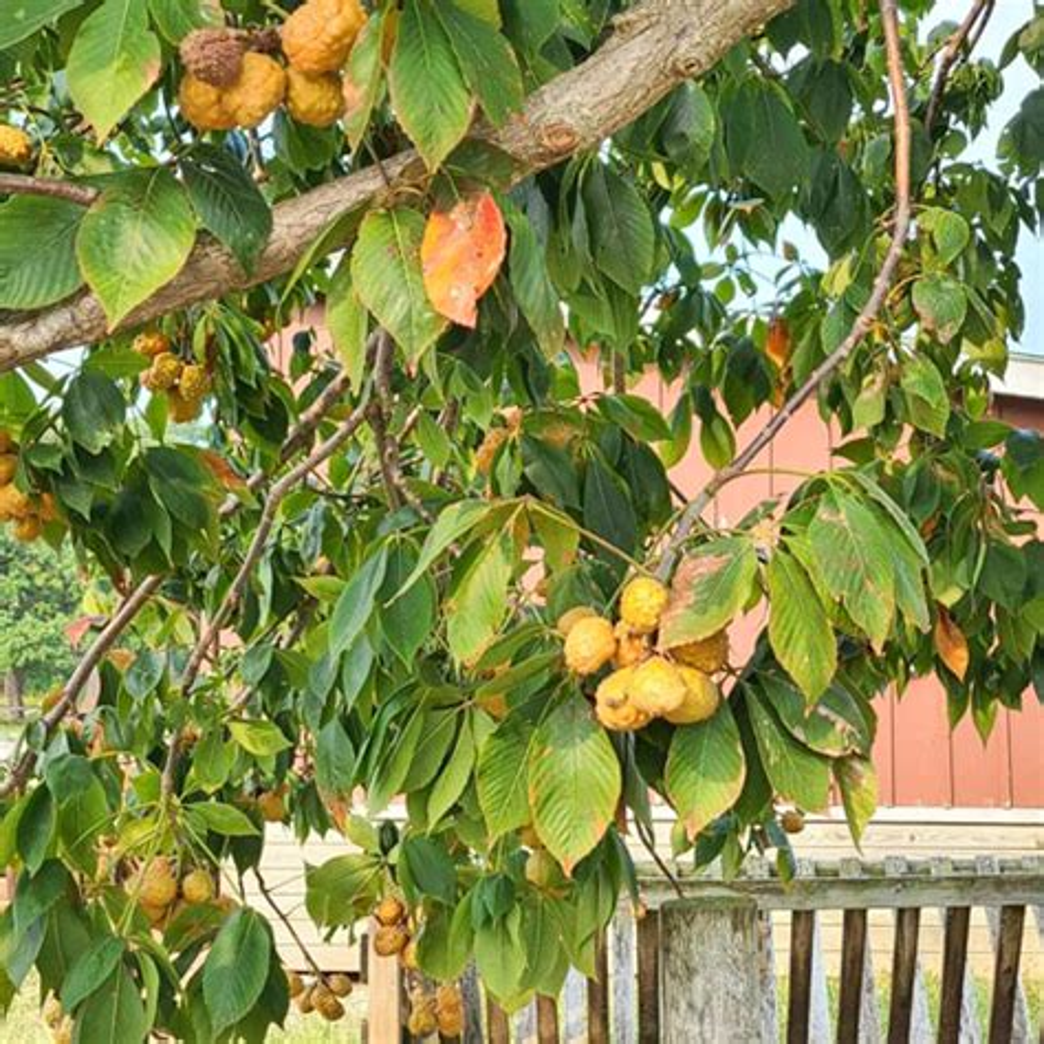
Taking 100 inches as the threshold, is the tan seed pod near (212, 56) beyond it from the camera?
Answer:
no
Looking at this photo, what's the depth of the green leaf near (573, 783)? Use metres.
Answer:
1.455 metres
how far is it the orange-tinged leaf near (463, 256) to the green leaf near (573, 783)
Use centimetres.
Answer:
36.1 centimetres
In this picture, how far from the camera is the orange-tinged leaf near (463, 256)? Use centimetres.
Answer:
139.2 centimetres
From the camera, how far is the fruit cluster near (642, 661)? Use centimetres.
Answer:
144.2 centimetres
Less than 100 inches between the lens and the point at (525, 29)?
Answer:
yes
